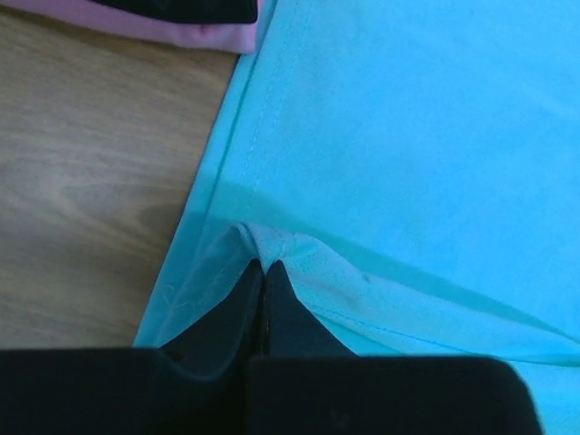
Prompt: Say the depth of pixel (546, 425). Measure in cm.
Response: approx. 22.7 cm

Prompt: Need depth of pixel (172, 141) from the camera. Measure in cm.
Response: approx. 17.3 cm

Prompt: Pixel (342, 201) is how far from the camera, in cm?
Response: approx. 19.5 cm

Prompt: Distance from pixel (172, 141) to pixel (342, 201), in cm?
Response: approx. 7.4 cm

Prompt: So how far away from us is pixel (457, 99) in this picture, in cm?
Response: approx. 21.2 cm

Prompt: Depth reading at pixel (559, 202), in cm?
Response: approx. 23.1 cm

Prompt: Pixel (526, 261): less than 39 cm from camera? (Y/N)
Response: Y

